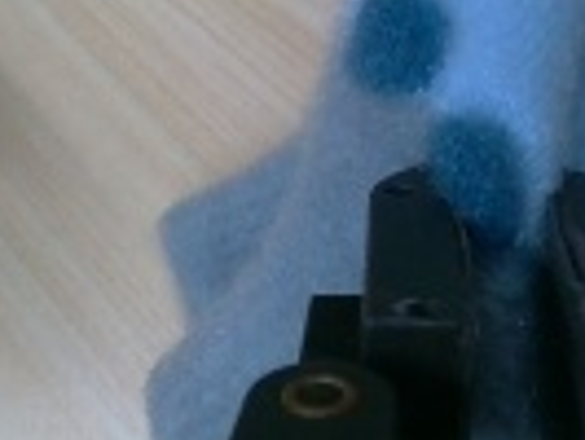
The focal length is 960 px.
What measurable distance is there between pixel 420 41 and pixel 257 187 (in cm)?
9.1

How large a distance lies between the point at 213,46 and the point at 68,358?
71 millimetres

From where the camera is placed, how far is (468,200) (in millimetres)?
87

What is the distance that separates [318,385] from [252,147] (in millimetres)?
132

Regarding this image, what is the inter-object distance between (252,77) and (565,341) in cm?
13.3

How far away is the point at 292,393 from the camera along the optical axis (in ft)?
0.224

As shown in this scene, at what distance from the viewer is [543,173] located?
8.6 cm

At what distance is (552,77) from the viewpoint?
0.085 meters

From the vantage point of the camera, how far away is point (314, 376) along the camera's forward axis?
7.0 cm

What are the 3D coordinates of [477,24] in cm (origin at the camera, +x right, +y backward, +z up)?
(1.7, -8.6, 1.8)

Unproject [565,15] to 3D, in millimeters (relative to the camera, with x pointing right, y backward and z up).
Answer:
(26, -87, 19)

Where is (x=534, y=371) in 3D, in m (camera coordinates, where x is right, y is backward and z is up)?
(0.023, -0.087, -0.014)

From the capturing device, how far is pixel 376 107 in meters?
0.090

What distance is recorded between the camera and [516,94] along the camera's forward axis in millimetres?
84

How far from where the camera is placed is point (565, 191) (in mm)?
87

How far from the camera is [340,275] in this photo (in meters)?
0.094
